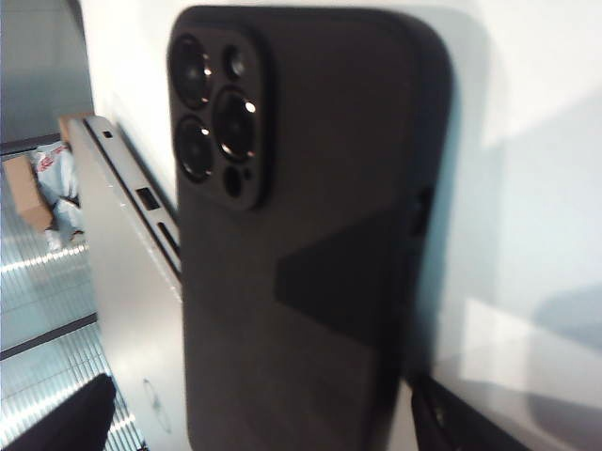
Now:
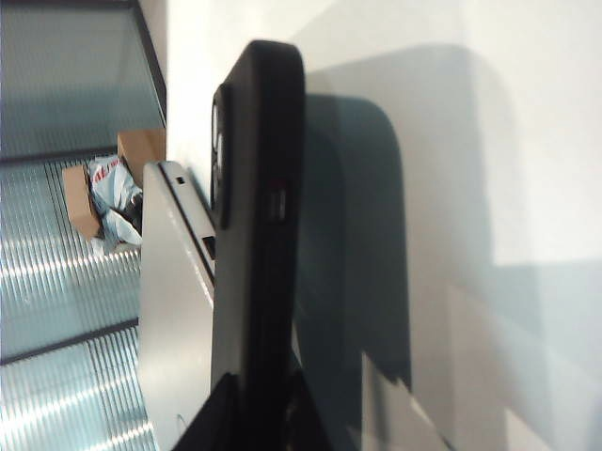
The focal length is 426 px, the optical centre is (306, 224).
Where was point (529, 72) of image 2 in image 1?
out of view
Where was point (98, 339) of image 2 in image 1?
[69, 334]
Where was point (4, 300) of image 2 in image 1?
out of view
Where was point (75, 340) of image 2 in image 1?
[45, 338]
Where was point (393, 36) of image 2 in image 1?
out of view
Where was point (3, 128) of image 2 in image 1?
out of view
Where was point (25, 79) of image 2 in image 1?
out of view
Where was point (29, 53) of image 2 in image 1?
out of view
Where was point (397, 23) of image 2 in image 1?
out of view
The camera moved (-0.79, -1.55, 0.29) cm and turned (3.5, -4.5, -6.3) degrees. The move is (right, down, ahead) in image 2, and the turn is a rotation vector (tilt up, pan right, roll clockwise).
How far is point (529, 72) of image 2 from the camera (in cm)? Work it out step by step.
Same point in image 1: out of view, so can't triangulate
Depth by eye ≈ 6.7 cm
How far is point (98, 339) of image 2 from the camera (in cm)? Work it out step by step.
Same point in image 1: (69, 334)
Lens distortion: small
Without the rotation = (69, 334) rotated by (-3.5, 4.5, 6.3) degrees = (96, 333)
Shift in y = 333 - 339 = -6 px, too small to triangulate
Depth by eye ≈ 130.4 cm
